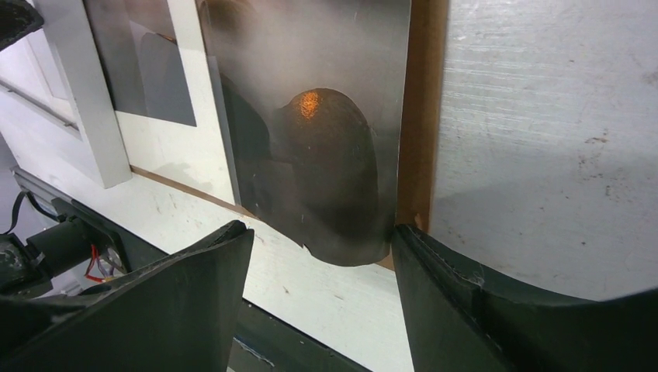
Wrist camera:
distance camera the surface at [205, 281]
(A) 3.8 inches
(B) 7.7 inches
(C) 0.9 inches
(D) 1.9 inches
A
If I'm looking through this camera, how far away is the surface at [455, 228]?
(A) 3.4 inches
(B) 5.5 inches
B
Let me know the depth of the surface at [281, 334].
(A) 10.7 inches
(B) 20.9 inches
A
How far back from the surface at [196, 314] is the surface at [378, 216] along the optical axis?
(A) 3.9 inches
(B) 6.0 inches
(C) 2.5 inches
(D) 9.3 inches
C
The surface at [196, 314] is how far from the surface at [455, 228]?
(A) 4.1 inches
(B) 8.0 inches
(C) 5.7 inches
(D) 2.9 inches
A
How far is the surface at [32, 86] from where the picture was taken?
(A) 14.7 inches
(B) 25.8 inches
A
